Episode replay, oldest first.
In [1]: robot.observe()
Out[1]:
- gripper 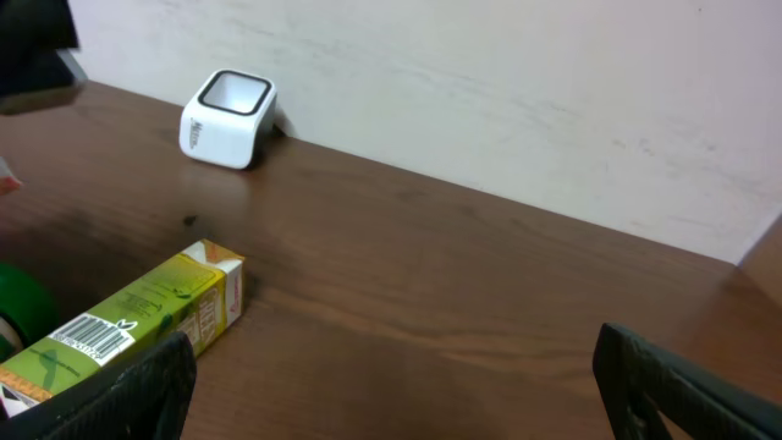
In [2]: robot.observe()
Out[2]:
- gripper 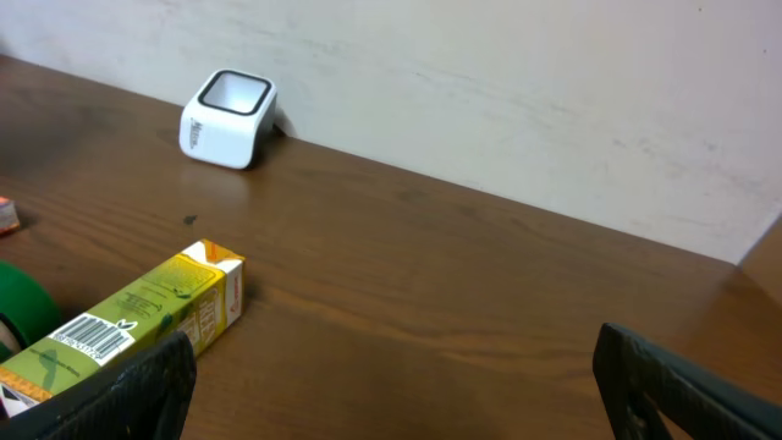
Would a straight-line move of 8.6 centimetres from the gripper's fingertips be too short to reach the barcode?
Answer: yes
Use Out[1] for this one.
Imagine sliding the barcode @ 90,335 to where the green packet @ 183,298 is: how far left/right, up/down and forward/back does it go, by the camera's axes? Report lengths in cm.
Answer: right 2.8 centimetres, then up 1.1 centimetres, then forward 3.6 centimetres
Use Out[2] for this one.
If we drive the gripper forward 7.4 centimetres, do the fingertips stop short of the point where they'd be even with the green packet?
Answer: yes
